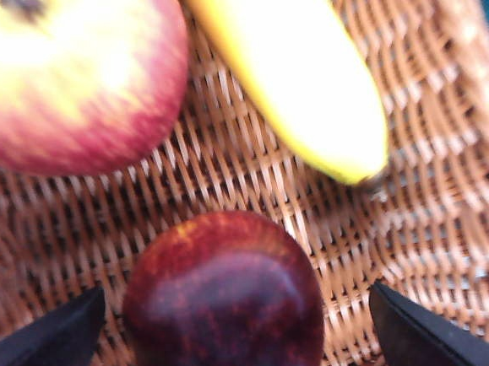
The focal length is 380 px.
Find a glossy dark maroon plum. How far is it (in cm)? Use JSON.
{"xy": [225, 308], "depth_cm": 9.4}
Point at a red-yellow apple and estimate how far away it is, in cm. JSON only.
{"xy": [67, 80], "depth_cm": 8.5}
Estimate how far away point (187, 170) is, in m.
0.155
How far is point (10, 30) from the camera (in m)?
0.081
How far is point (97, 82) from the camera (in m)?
0.087
